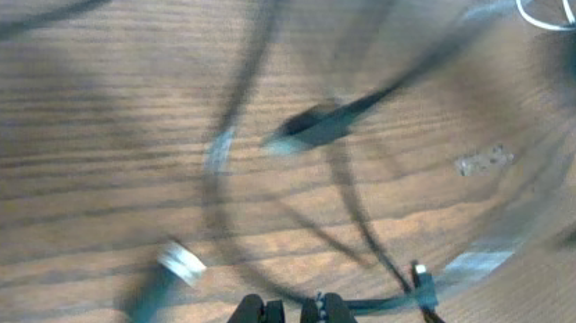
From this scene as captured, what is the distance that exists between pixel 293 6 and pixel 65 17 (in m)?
0.152

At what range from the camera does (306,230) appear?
26.3cm

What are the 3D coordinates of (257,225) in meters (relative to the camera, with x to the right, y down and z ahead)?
(-0.017, 0.035, 0.248)

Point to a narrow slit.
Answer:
[293,316]

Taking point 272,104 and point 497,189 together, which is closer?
point 272,104

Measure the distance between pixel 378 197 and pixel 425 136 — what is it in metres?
0.078

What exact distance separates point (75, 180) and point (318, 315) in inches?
6.32

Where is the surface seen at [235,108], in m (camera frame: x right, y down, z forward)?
(-0.031, -0.031, 0.265)

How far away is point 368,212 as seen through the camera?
292mm

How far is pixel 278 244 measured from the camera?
0.250 meters

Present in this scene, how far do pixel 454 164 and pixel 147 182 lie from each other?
23.9 cm

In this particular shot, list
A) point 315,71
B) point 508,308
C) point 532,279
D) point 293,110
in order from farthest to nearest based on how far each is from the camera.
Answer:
point 532,279
point 508,308
point 315,71
point 293,110

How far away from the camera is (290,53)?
303 mm

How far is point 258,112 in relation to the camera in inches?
10.75

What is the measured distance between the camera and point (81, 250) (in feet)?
0.654

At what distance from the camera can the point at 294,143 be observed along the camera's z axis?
0.279 meters

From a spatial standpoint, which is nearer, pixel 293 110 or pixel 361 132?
pixel 293 110

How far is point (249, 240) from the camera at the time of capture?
0.242 m
